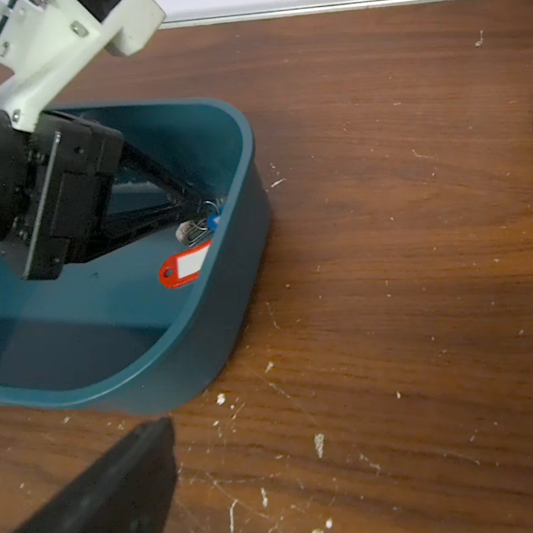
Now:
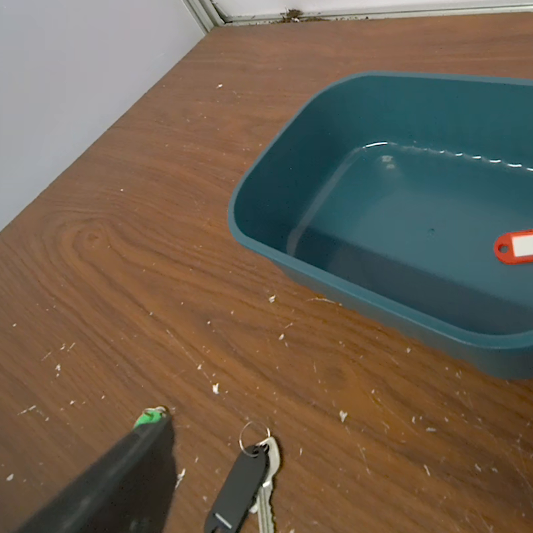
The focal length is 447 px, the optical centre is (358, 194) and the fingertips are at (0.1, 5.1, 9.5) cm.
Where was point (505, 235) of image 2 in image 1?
[170, 259]
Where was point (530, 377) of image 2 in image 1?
[190, 399]
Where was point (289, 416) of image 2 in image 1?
out of view
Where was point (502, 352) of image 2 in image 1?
[128, 388]
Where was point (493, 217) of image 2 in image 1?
[158, 244]
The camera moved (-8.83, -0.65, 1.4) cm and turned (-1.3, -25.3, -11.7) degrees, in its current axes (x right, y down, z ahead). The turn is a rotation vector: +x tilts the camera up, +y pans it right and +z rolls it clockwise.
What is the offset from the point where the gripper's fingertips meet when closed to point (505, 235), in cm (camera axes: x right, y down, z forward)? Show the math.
Same point in image 1: (170, 259)
Lens distortion: small
Without the rotation = (170, 259) rotated by (1.3, 25.3, 11.7) degrees = (369, 227)
Shift in x = 369 - 505 = -136 px
Pixels from centre = 369 - 358 = 11 px
Depth = (focal length × move right - pixels from centre × move ahead) / shift = (447 × (-8.83) - 11 × 1.4) / (-136) = (-3947.01 - 15.4) / (-136) = -3962.41 / (-136) = 29.1 cm
Right of the camera ≈ 9.6 cm
Down from the camera ≈ 2.5 cm
Offset = (right, down, depth) - fingertips = (9.6, 2.5, 29.1) - (0.1, 5.1, 9.5) = (9.5, -2.6, 19.6) cm
Is that point where the fingertips would close? no
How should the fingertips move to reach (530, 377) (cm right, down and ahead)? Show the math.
Same point in image 1: (190, 399)
Lens distortion: small
Without the rotation = (190, 399) rotated by (1.3, 25.3, 11.7) degrees = (361, 356)
Shift in x = 361 - 530 = -169 px
Pixels from centre = 361 - 358 = 3 px
Depth = (focal length × move right - pixels from centre × move ahead) / shift = (447 × (-8.83) - 3 × 1.4) / (-169) = (-3947.01 - 4.2) / (-169) = -3951.21 / (-169) = 23.4 cm
Right of the camera ≈ 9.0 cm
Down from the camera ≈ 8.9 cm
Offset = (right, down, depth) - fingertips = (9.0, 8.9, 23.4) - (0.1, 5.1, 9.5) = (8.9, 3.8, 13.9) cm
Is that point where the fingertips would close? no
